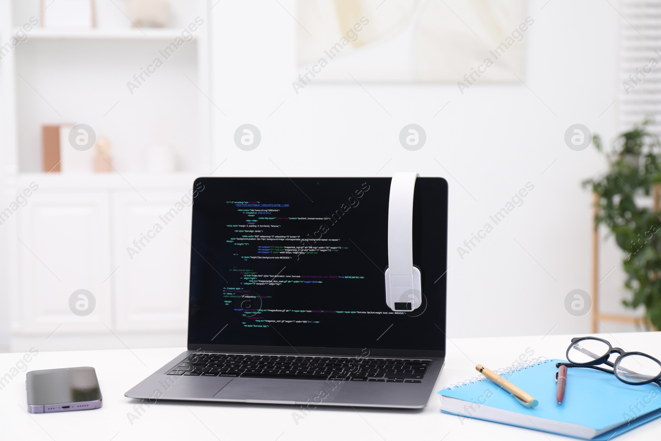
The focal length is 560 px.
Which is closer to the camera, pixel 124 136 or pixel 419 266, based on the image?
pixel 419 266

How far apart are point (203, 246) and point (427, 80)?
2.07 metres

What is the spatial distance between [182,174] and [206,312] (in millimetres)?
1995

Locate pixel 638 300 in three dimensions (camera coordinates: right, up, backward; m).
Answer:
(1.35, -0.35, -2.46)

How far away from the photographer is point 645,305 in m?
2.47

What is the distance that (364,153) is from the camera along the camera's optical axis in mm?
2844

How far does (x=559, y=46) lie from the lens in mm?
2871

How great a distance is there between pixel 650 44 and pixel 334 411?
296cm

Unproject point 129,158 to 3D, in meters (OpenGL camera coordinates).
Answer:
(-1.11, 0.34, -3.10)

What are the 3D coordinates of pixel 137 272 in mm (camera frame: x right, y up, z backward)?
(-979, -266, -2846)

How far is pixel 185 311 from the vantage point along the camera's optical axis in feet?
9.77

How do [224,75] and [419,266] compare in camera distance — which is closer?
[419,266]

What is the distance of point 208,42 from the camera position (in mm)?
2809

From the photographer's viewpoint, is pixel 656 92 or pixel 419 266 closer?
pixel 419 266

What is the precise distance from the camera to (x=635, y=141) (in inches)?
104

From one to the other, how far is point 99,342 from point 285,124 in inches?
57.3

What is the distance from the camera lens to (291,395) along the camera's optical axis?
775 millimetres

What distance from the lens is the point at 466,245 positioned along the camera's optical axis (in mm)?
2904

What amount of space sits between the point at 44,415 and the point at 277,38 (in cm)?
235

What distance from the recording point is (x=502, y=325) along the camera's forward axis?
9.63 feet

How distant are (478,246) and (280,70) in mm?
1346
